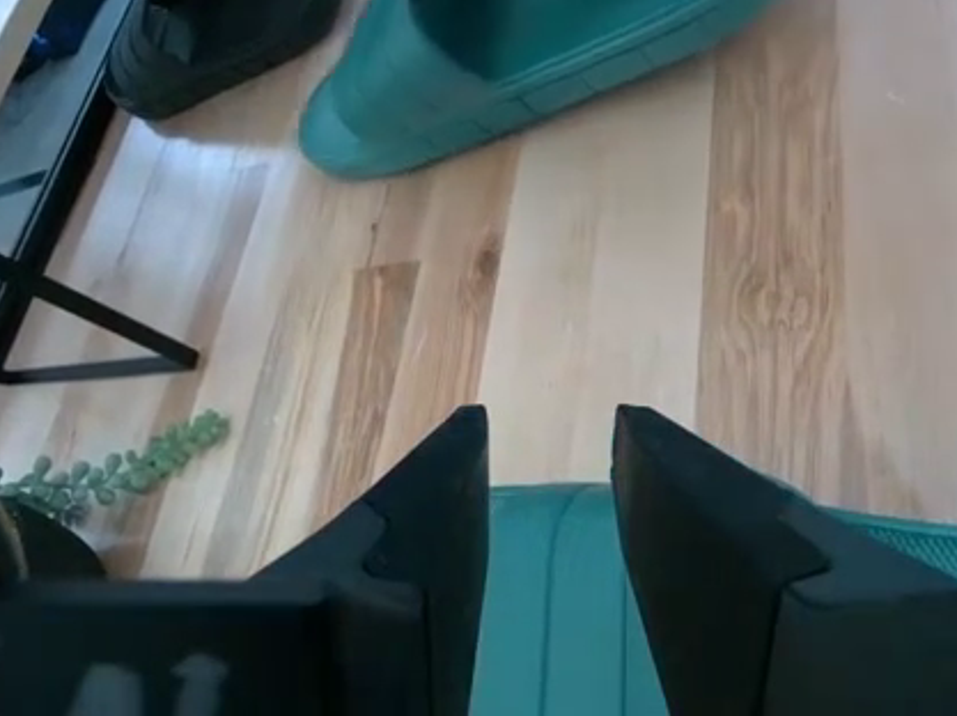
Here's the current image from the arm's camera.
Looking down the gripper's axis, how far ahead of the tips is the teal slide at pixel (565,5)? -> Approximately 255 millimetres.
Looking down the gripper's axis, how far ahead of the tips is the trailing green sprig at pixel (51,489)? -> Approximately 212 millimetres.
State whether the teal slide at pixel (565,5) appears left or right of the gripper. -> Right.
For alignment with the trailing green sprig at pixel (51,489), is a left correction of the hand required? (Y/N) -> Y.
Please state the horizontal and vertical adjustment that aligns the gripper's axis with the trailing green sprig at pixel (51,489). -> Left by 224 millimetres / down by 150 millimetres.
